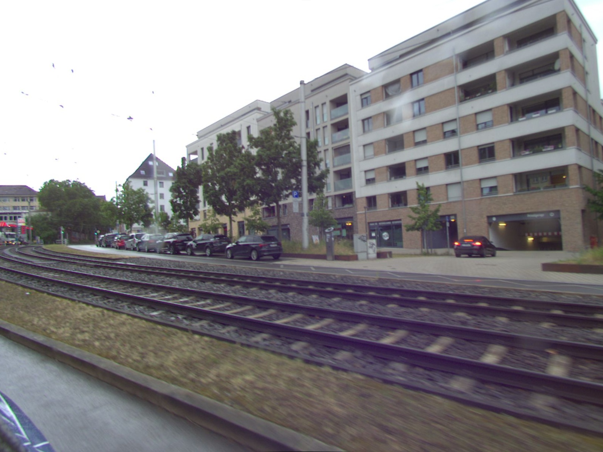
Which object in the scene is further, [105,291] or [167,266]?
[167,266]

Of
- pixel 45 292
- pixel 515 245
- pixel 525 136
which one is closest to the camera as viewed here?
pixel 45 292

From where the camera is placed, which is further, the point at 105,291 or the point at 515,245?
the point at 515,245

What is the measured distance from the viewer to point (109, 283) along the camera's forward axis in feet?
38.2

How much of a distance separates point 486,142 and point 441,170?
14.9 feet

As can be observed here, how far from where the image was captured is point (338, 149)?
47.1 metres

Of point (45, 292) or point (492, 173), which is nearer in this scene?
point (45, 292)

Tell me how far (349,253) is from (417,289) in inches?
412

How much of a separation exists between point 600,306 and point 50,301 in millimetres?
10389

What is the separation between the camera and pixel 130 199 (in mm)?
53432

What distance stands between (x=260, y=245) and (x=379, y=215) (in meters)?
22.7

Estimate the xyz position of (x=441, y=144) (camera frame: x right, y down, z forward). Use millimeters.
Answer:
(13281, -7555, 35412)

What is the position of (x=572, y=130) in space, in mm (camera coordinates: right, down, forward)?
(20283, -6922, 27714)

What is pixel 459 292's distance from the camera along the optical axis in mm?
9108

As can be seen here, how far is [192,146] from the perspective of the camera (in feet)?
241

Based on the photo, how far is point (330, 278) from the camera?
1210 centimetres

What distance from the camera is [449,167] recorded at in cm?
3504

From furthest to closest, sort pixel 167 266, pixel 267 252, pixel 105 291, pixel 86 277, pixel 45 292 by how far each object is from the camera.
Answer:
pixel 267 252 → pixel 167 266 → pixel 86 277 → pixel 105 291 → pixel 45 292

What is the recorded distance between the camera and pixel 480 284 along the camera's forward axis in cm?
1067

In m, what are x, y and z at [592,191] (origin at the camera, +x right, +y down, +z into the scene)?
(21.94, -2.50, 27.96)

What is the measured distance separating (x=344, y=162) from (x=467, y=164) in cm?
1493

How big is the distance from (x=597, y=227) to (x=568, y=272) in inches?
902

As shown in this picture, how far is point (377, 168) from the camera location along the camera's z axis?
135 ft
